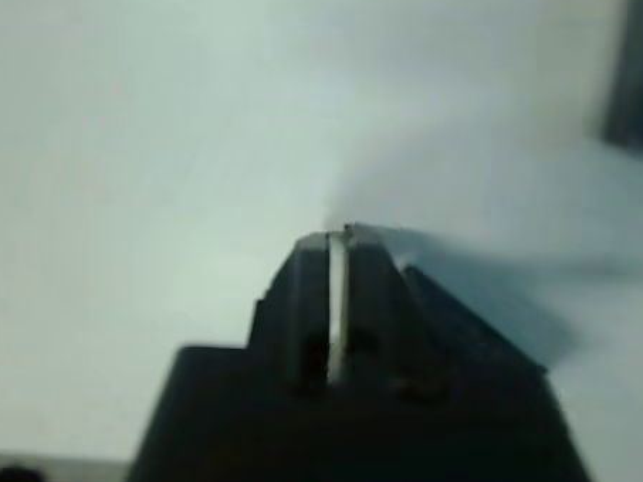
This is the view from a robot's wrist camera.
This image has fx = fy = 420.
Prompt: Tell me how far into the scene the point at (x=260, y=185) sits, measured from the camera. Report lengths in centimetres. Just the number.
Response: 12.8

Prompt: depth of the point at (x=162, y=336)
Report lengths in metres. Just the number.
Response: 0.149

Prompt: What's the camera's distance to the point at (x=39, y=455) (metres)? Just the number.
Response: 0.171

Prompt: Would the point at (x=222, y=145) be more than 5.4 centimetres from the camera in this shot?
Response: Yes

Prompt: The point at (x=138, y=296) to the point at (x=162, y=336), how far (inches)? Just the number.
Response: 0.7

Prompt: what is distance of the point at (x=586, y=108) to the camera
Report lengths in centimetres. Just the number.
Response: 10.8

